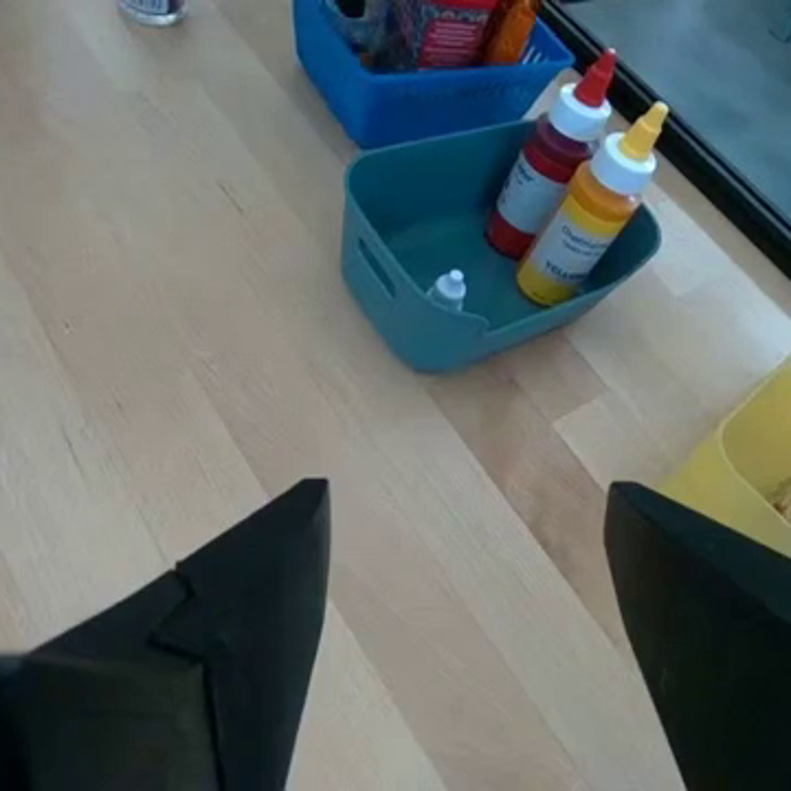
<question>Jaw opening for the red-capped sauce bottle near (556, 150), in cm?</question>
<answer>2.7 centimeters</answer>
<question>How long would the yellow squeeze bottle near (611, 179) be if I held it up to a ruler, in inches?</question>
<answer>4.5 inches</answer>
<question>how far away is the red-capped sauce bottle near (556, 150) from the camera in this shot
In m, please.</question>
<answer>0.352 meters</answer>
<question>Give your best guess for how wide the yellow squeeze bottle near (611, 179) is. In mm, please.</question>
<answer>33 millimeters</answer>
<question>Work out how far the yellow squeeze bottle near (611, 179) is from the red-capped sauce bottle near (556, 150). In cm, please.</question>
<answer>3.7 centimeters</answer>
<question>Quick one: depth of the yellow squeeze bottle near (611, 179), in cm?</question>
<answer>32.9 centimeters</answer>
